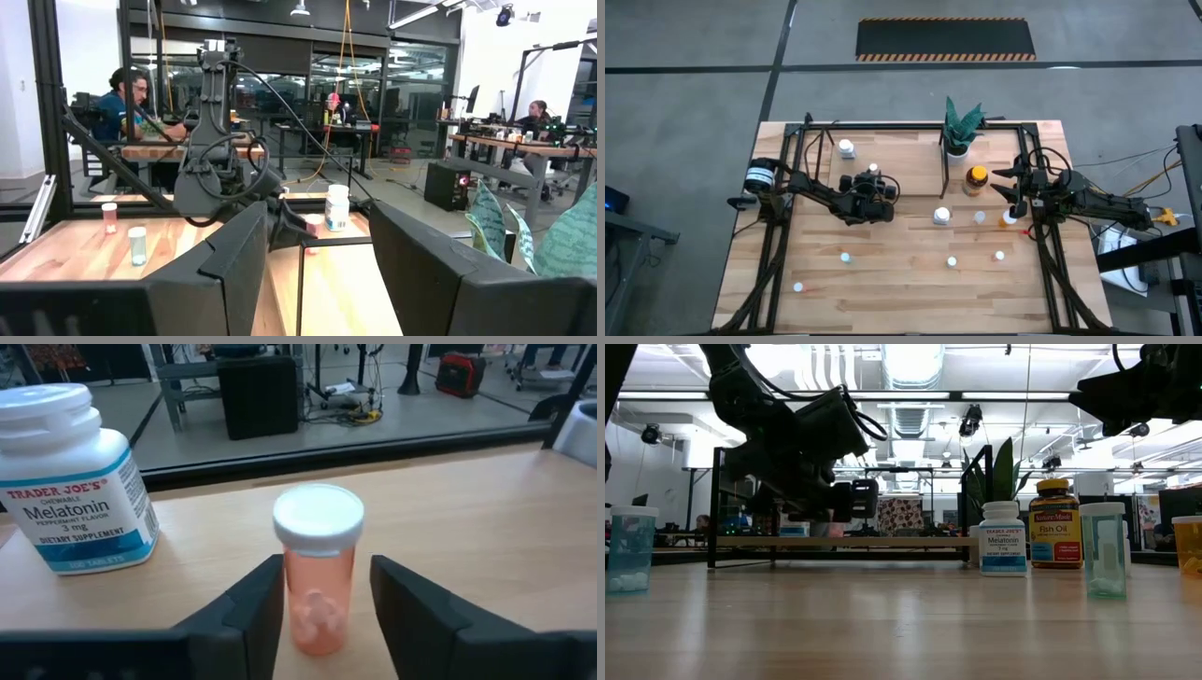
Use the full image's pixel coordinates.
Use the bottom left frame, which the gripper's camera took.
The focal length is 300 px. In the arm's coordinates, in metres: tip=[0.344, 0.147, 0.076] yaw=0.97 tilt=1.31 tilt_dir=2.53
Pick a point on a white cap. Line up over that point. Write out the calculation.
White cap: at (319, 518)
Going straight down, the gripper lands at: (329, 567)
Gap right in the picture ~ -0.007 m
Gap up in the picture ~ -0.015 m (as if seen from straight overhead; perspective puts the point's pixel above the landing spot)
Picture right, in the arm's axes = (cos(yaw), sin(yaw)) = (cos(0.97), sin(0.97)) = (0.565, 0.825)
Picture up, in the arm's axes = (-sin(yaw), cos(yaw)) = (-0.825, 0.565)
Move = gap right * picture right + gap up * picture up = -0.007 * (0.565, 0.825) + (-0.015) * (-0.825, 0.565) = (0.008, -0.014) m
Goal = tip + move = (0.344, 0.147) + (0.008, -0.014) = (0.352, 0.133) m
Length of the move = sqrt(0.008**2 + (-0.014)**2) = 0.016 m
Lined up before moving (within 0.02 m)? 0.016 < 0.02, so yes
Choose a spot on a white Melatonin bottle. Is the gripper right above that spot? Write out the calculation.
White Melatonin bottle: at (75, 484)
Going straight down, the gripper lands at: (329, 567)
Gap right in the picture ~ -0.106 m
Gap up in the picture ~ 0.031 m
Picture right, in the arm's axes = (cos(yaw), sin(yaw)) = (cos(0.97), sin(0.97)) = (0.565, 0.825)
Picture up, in the arm's axes = (-sin(yaw), cos(yaw)) = (-0.825, 0.565)
Move = gap right * picture right + gap up * picture up = -0.106 * (0.565, 0.825) + 0.031 * (-0.825, 0.565) = (-0.085, -0.070) m
Goal = tip + move = (0.344, 0.147) + (-0.085, -0.070) = (0.259, 0.077) m
Length of the move = sqrt((-0.085)**2 + (-0.070)**2) = 0.110 m
Lined up (within 0.02 m)? 0.110 >= 0.02, so no
